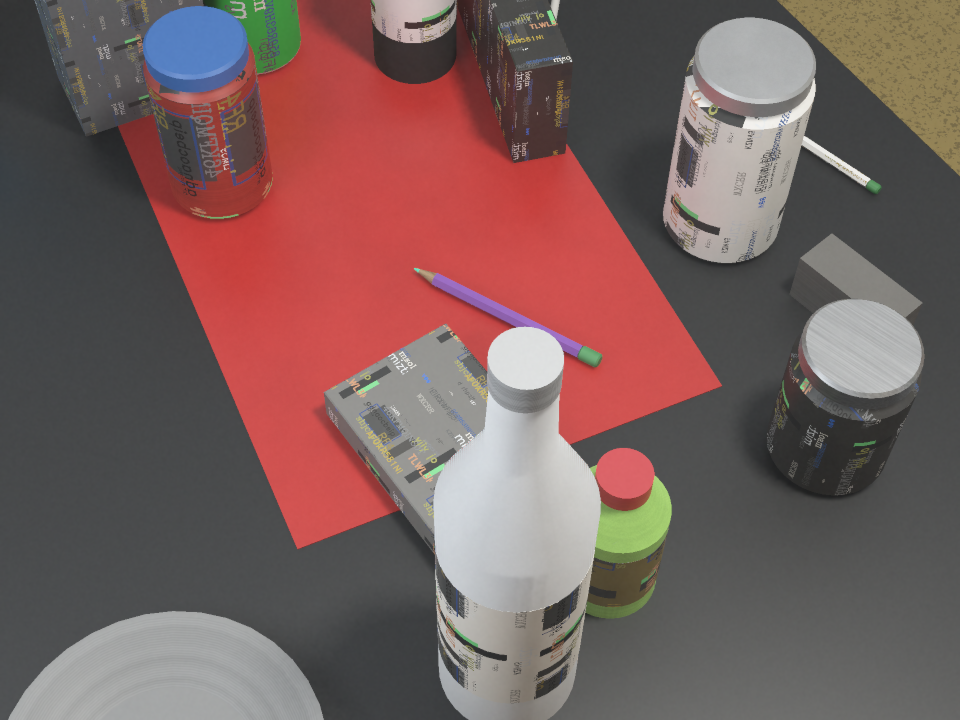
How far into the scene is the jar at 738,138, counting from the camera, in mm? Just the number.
904
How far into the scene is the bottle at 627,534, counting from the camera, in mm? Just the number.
793
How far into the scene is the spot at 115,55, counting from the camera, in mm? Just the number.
1021
